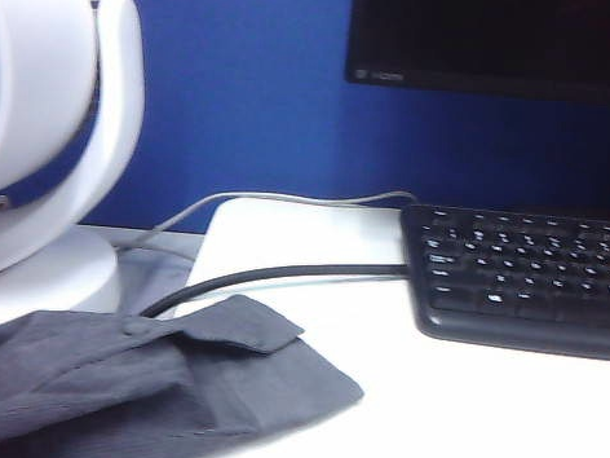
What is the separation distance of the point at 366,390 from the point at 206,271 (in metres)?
0.150

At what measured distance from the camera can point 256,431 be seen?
25.0 cm

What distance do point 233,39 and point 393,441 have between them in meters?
0.362

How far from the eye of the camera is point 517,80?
389 millimetres

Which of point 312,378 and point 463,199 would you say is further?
point 463,199

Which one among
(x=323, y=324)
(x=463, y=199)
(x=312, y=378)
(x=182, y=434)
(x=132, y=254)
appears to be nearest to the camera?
(x=182, y=434)

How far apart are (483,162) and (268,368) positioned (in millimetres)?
344

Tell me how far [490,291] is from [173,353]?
0.199 meters

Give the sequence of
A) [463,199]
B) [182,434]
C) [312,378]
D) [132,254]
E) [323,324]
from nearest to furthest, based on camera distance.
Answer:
[182,434], [312,378], [323,324], [132,254], [463,199]

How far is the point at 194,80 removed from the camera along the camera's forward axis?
1.692 feet

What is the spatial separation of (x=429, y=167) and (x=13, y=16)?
1.258 ft

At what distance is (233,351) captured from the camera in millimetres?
296

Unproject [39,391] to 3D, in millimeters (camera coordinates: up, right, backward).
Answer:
(-59, -96, -216)

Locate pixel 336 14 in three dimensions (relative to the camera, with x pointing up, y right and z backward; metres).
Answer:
(0.176, 0.026, -0.490)

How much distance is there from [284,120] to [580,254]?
0.272 metres

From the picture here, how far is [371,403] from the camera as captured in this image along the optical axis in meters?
0.287

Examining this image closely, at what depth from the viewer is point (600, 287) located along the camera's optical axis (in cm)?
37.1

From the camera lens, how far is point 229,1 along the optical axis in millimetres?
488

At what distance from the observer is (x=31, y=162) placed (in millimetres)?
311

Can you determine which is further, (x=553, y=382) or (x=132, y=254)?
(x=132, y=254)

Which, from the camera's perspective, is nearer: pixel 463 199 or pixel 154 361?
pixel 154 361

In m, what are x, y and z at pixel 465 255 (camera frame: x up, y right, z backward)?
(-0.018, 0.107, -0.387)

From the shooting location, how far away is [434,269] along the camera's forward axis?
0.370 metres
